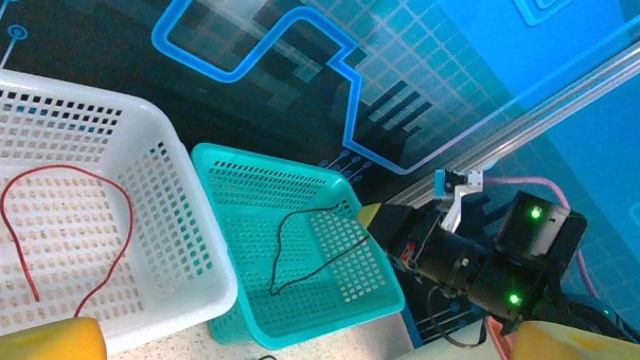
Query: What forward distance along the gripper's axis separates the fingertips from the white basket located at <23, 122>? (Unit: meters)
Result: 0.315 meters
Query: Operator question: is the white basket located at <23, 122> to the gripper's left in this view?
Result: yes
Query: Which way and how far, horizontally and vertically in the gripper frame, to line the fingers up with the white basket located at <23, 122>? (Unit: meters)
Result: left by 0.279 meters, then down by 0.049 meters
